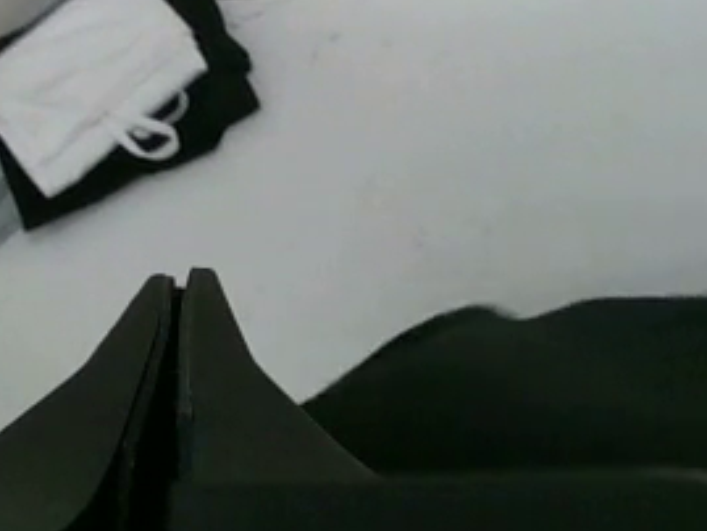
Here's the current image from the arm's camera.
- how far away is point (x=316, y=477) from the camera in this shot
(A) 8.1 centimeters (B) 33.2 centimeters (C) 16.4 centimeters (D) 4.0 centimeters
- (A)
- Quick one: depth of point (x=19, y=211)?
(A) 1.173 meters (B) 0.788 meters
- (B)
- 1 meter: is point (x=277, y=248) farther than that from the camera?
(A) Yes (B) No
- (B)
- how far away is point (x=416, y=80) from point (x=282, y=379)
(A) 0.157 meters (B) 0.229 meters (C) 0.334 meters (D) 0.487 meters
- (B)
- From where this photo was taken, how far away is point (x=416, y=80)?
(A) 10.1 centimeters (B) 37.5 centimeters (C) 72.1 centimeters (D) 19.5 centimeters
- (C)
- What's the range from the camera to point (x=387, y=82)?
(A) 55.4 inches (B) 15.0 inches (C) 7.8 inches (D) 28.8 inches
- (D)
